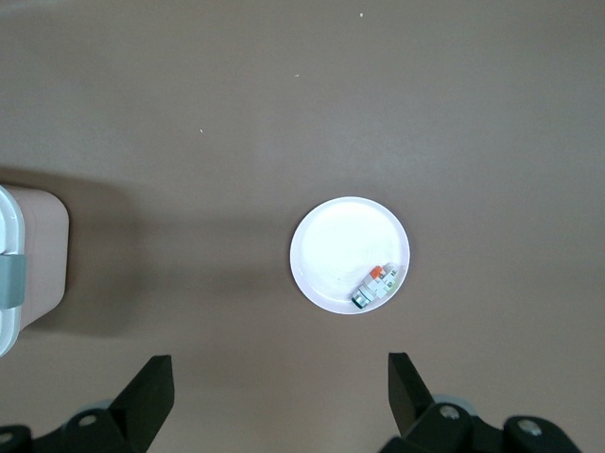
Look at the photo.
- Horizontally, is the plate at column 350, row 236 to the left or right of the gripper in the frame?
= right
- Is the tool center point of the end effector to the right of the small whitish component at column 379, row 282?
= no
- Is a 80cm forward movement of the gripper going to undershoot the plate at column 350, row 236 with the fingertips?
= no
